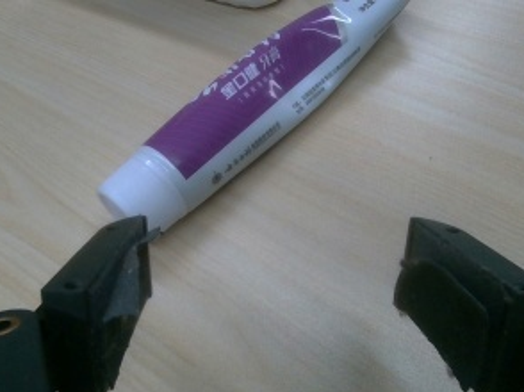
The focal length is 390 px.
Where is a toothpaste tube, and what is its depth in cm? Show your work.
Location: (278, 82)
Endpoints: (228, 70), (282, 134)
Apparent size = √((282 - 228)² + (134 - 70)²) = 84 px
True size ≈ 3.3 cm
Depth = focal length × true size / apparent size = 390 × 3.3 / 84 = 15.3 cm
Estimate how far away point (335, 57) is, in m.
0.17
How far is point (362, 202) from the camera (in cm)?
15.1
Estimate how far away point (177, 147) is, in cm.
13.5
